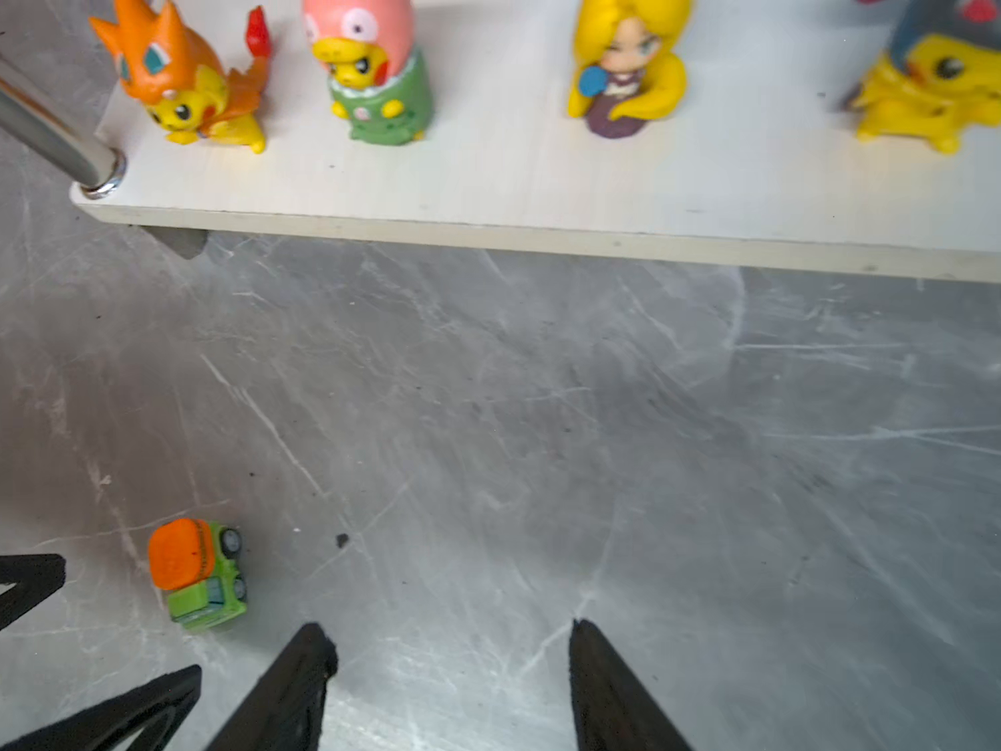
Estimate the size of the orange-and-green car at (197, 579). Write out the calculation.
Physical span: about 5.1 cm
Opposite edges: (192, 519), (202, 629)
Apparent span = sqrt((202 - 192)^2 + (629 - 519)^2) = 110 px
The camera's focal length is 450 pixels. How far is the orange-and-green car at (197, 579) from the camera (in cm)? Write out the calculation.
Distance = focal length * physical span / apparent span = 450 * 5.1 / 110 = 20.9 cm
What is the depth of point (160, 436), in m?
0.276
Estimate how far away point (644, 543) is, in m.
0.198
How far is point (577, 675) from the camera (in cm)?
8.8
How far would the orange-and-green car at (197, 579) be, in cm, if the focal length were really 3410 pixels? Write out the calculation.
Distance = focal length * physical span / apparent span = 3410 * 5.1 / 110 = 158.1 cm
